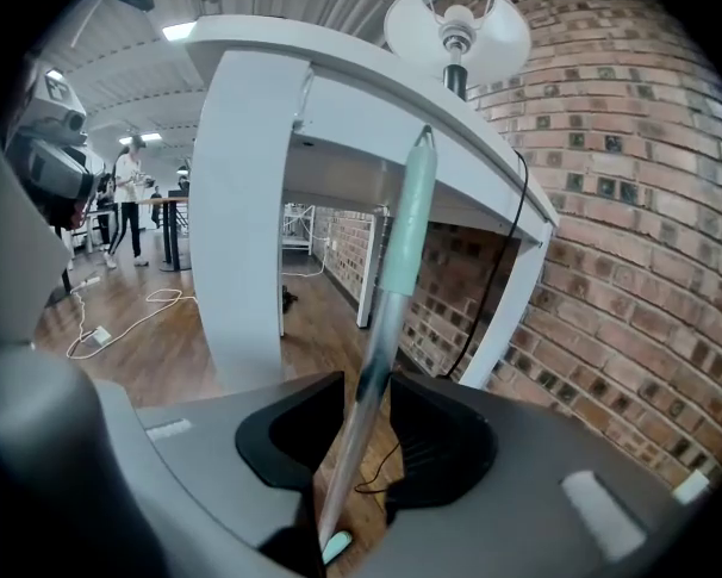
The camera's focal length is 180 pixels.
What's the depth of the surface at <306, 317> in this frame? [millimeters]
The camera sees the surface at <306, 317> at a depth of 1140 millimeters.
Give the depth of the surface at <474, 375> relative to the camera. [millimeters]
The depth of the surface at <474, 375> is 419 millimeters.
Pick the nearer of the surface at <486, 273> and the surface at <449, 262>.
Between the surface at <486, 273> and the surface at <449, 262>, the lens is nearest to the surface at <486, 273>.
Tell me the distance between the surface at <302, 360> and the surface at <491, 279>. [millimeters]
distance from the surface at <302, 360> to the surface at <491, 279> is roughly 820 millimeters
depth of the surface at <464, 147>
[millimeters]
The depth of the surface at <464, 147> is 117 millimeters.
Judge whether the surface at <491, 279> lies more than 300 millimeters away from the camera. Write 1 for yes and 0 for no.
0
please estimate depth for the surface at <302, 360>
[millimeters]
The surface at <302, 360> is at a depth of 791 millimeters.
